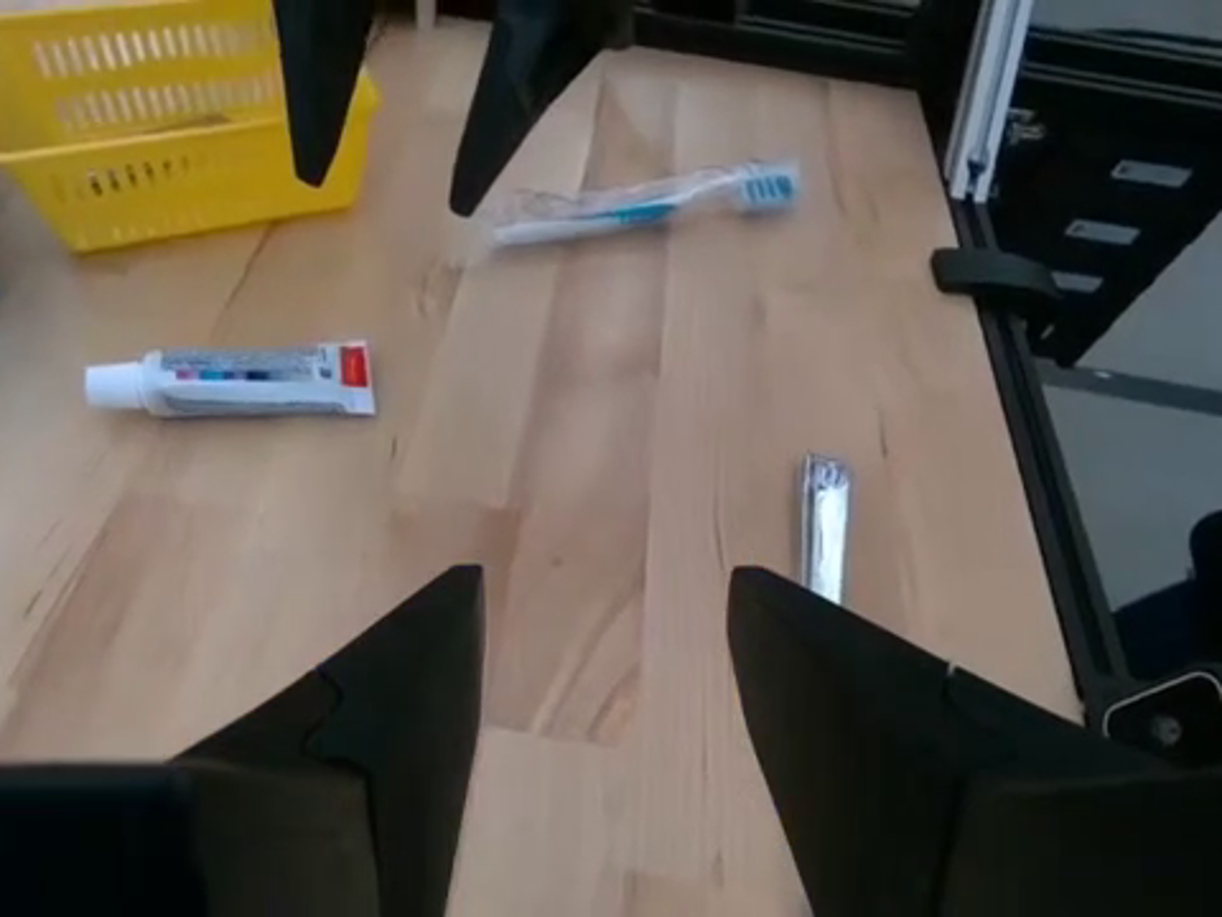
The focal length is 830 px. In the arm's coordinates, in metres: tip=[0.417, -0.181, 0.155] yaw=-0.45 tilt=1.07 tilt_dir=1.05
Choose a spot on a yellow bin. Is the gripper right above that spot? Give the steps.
Yellow bin: at (131, 90)
Spot straight below the gripper: (502, 897)
Offset right in the image ≈ -0.196 m
Offset up in the image ≈ 0.339 m
Image right, in the arm's axes = (cos(yaw), sin(yaw)) = (cos(-0.45), sin(-0.45)) = (0.900, -0.435)
Image up, in the arm's axes = (-sin(yaw), cos(yaw)) = (0.435, 0.900)
Move = offset right · image right + offset up · image up = -0.196 · (0.900, -0.435) + 0.339 · (0.435, 0.900) = (-0.029, 0.390) m
Target = tip + move = (0.417, -0.181) + (-0.029, 0.390) = (0.388, 0.209) m
Distance to move = √((-0.029)² + 0.390²) = 0.391 m
Lined up (within 0.02 m)? 0.391 ≥ 0.02, so no
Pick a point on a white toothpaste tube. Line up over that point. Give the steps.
White toothpaste tube: at (294, 380)
Spot straight below the gripper: (502, 897)
Offset right in the image ≈ -0.085 m
Offset up in the image ≈ 0.168 m
Image right, in the arm's axes = (cos(yaw), sin(yaw)) = (cos(-0.45), sin(-0.45)) = (0.900, -0.435)
Image up, in the arm's axes = (-sin(yaw), cos(yaw)) = (0.435, 0.900)
Move = offset right · image right + offset up · image up = -0.085 · (0.900, -0.435) + 0.168 · (0.435, 0.900) = (-0.003, 0.188) m
Target = tip + move = (0.417, -0.181) + (-0.003, 0.188) = (0.414, 0.007) m
Distance to move = √((-0.003)² + 0.188²) = 0.188 m
Lined up already (within 0.02 m)? 0.188 ≥ 0.02, so no
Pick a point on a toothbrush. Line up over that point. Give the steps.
Toothbrush: at (759, 187)
Spot straight below the gripper: (502, 897)
Offset right in the image ≈ 0.114 m
Offset up in the image ≈ 0.314 m
Image right, in the arm's axes = (cos(yaw), sin(yaw)) = (cos(-0.45), sin(-0.45)) = (0.900, -0.435)
Image up, in the arm's axes = (-sin(yaw), cos(yaw)) = (0.435, 0.900)
Move = offset right · image right + offset up · image up = 0.114 · (0.900, -0.435) + 0.314 · (0.435, 0.900) = (0.239, 0.233) m
Target = tip + move = (0.417, -0.181) + (0.239, 0.233) = (0.656, 0.052) m
Distance to move = √(0.239² + 0.233²) = 0.334 m
Lined up already (within 0.02 m)? 0.334 ≥ 0.02, so no
